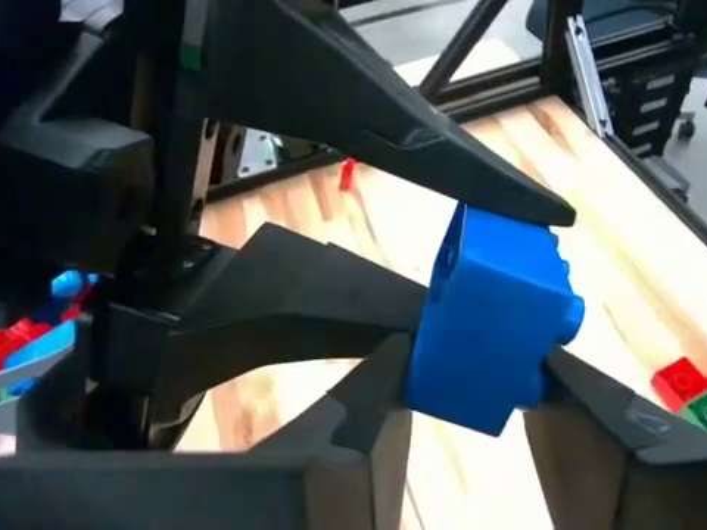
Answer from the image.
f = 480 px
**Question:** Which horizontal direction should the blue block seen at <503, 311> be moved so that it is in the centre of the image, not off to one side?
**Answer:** left

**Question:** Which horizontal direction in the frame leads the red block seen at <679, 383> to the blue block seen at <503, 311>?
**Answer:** left

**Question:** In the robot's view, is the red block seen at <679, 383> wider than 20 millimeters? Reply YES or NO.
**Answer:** YES

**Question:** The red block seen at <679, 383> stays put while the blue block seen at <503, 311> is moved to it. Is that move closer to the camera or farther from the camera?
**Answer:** farther

